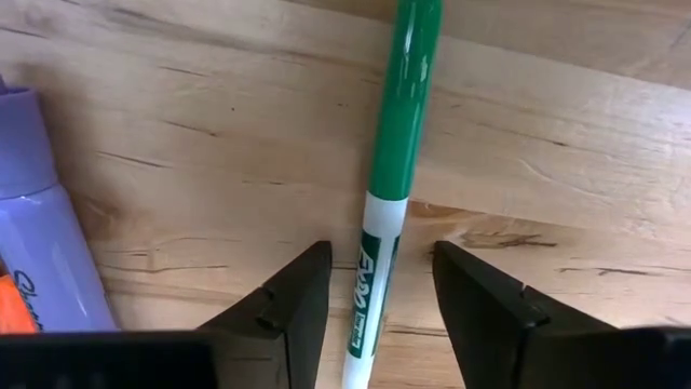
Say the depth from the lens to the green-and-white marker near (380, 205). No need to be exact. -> Roughly 0.09 m from the viewpoint.
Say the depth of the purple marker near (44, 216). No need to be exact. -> Roughly 0.09 m from the viewpoint.
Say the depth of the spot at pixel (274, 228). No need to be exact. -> Roughly 0.10 m from the viewpoint.
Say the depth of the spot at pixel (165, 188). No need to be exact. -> Roughly 0.09 m from the viewpoint.
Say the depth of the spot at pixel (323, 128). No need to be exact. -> Roughly 0.09 m from the viewpoint.
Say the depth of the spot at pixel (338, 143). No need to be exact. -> Roughly 0.09 m from the viewpoint.
